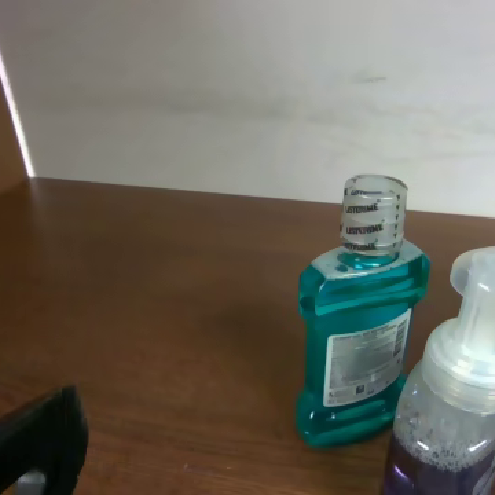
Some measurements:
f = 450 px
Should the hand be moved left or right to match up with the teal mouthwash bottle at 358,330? right
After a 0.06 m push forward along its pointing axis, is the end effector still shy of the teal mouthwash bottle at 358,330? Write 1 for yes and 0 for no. 1
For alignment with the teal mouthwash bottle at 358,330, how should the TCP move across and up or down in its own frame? 0.029 m to the right, 0.073 m down
